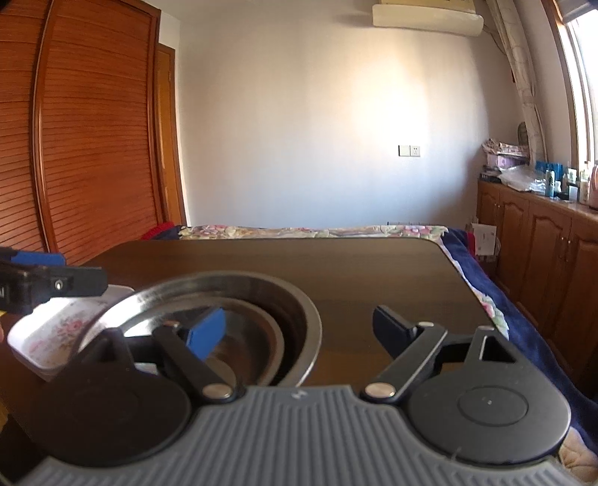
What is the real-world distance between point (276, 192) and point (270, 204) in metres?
0.11

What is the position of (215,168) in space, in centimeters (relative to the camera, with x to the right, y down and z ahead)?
(-73.7, -67.4, 227.2)

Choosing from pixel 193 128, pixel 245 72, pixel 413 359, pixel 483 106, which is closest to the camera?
pixel 413 359

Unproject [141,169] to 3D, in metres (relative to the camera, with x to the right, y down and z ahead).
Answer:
(-0.806, -0.385, 1.209)

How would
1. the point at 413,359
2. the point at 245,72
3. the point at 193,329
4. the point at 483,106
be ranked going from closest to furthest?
the point at 413,359 < the point at 193,329 < the point at 483,106 < the point at 245,72

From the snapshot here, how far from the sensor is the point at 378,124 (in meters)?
1.91

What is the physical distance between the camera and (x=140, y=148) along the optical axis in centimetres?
117.9

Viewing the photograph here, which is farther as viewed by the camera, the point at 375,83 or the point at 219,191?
the point at 219,191

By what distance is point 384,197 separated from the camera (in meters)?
2.07

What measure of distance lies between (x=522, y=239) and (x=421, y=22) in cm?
170.6

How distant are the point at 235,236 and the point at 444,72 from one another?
6.484ft

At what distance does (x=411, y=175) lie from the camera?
1.97 meters

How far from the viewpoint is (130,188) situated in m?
1.14

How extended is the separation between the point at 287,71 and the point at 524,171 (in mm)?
1901

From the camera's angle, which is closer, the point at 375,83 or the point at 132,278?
the point at 132,278

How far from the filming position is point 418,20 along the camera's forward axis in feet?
4.66

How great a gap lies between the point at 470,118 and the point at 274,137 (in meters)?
1.59

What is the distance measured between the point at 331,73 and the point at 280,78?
16.27 inches

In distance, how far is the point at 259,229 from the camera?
5.222 feet

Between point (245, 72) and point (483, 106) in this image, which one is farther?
point (245, 72)

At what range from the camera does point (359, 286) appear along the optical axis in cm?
32.2

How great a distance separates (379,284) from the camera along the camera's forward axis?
0.32m

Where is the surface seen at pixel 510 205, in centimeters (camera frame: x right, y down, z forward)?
(131.8, -25.5, 136.1)
